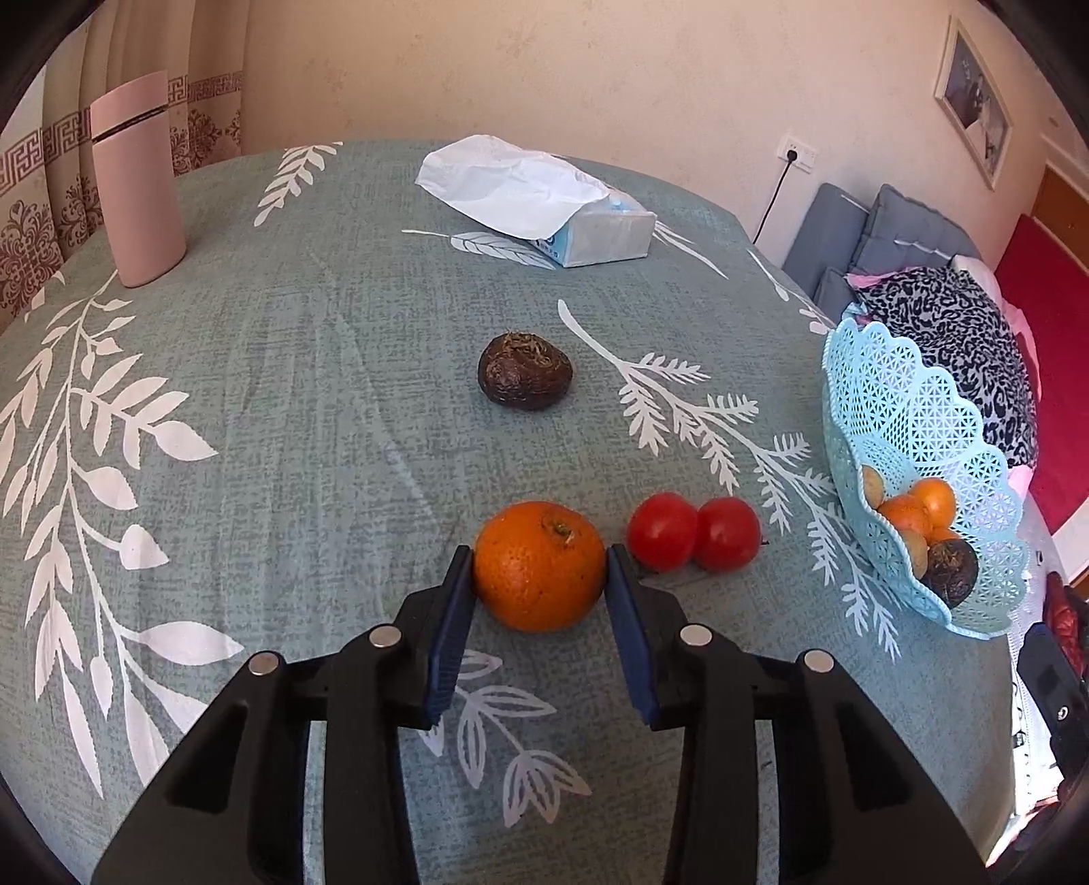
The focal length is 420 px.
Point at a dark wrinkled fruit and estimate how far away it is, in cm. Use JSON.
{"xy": [525, 372], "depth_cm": 16.8}
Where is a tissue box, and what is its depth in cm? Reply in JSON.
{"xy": [545, 205], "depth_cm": 22.9}
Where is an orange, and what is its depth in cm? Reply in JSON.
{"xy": [538, 566], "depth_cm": 10.3}
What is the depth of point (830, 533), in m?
0.175
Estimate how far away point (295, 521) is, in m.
0.126
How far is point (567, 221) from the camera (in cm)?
23.4
